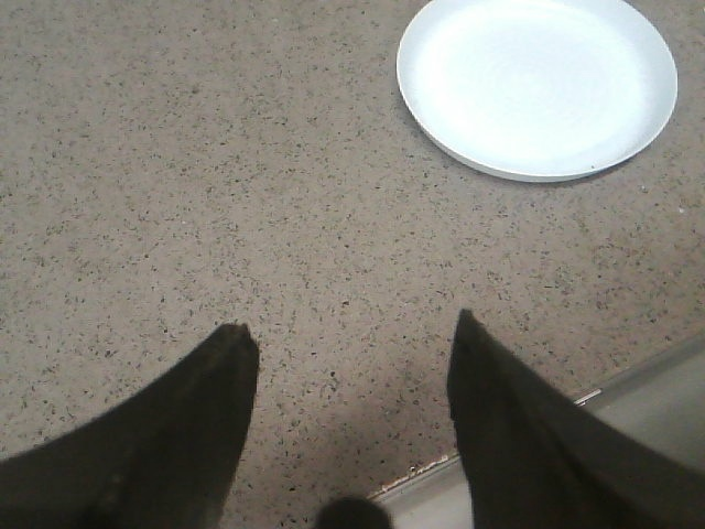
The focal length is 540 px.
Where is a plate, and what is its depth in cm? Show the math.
Position in the image: (534, 90)
Edge pixels: (401, 90), (676, 90)
Span in the image = 676 - 401 = 275 px
Actual span: about 17.8 cm
Distance from the camera = focal length * actual span / span in the image = 540 * 17.8 / 275 = 35.0 cm
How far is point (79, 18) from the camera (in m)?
0.443
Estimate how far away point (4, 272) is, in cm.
33.6
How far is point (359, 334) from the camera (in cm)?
30.6
